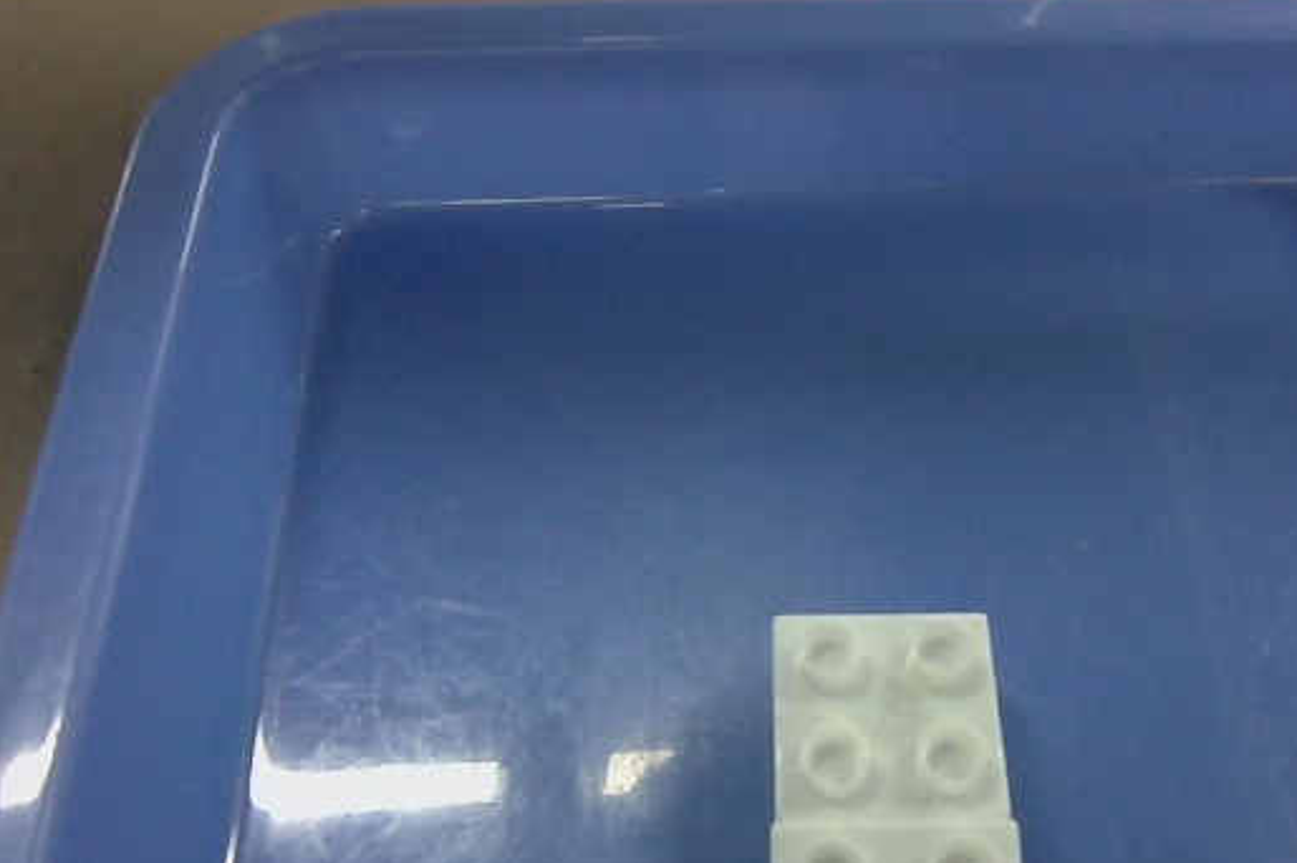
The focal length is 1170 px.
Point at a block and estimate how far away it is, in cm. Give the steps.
Position in the image: (886, 697)
Edges: (775, 719), (997, 716)
Apparent span = √((997 - 775)² + (719 - 716)²) = 222 px
Physical span ≈ 3.1 cm
Depth = focal length × physical span / apparent span = 1170 × 3.1 / 222 = 16.3 cm
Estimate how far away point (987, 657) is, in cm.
16.8
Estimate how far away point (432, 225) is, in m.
0.238
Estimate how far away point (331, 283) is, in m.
0.229
